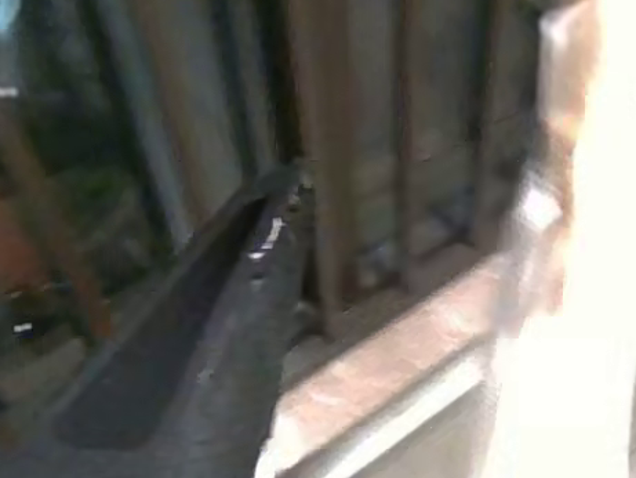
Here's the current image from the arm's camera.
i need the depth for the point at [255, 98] About 0.932 m
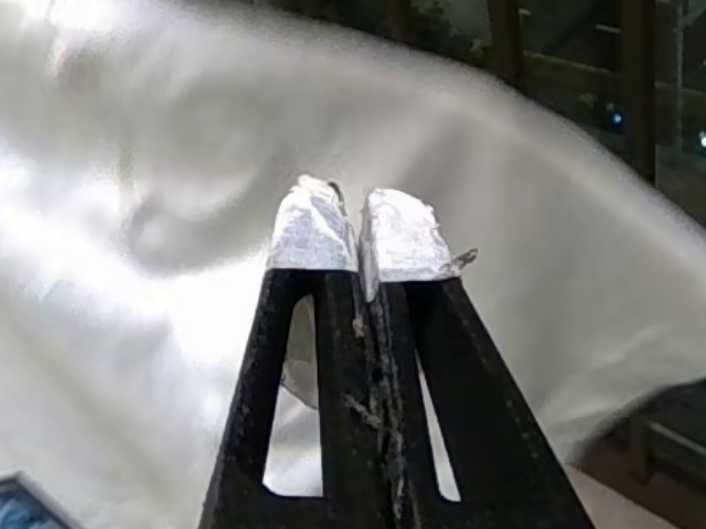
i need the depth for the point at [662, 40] About 0.739 m
